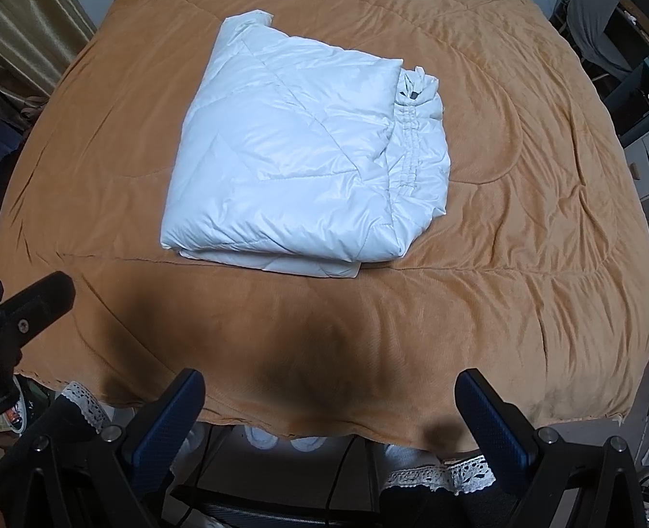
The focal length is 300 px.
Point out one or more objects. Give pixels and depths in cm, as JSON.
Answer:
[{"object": "bedspread", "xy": [526, 208], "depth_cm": 41.2}]

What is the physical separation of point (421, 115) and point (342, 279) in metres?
0.251

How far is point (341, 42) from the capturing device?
494 millimetres

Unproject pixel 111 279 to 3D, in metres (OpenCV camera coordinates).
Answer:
(-0.332, 0.018, 0.379)

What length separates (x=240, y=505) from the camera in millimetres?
385

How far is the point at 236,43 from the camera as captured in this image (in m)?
0.373

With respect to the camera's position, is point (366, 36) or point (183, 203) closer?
point (183, 203)

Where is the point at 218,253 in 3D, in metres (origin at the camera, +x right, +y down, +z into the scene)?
(-0.133, -0.014, 0.360)

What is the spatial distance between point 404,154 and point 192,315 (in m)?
0.340

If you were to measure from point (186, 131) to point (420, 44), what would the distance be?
0.504 metres

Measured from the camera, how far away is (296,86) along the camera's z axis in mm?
322

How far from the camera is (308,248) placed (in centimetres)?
29.1

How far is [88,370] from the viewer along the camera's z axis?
33.3 cm

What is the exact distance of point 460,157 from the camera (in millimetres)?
429

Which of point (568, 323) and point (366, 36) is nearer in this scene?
point (568, 323)

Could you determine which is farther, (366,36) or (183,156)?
(366,36)

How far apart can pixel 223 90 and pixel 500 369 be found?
0.525 m

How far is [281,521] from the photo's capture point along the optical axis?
0.372 metres
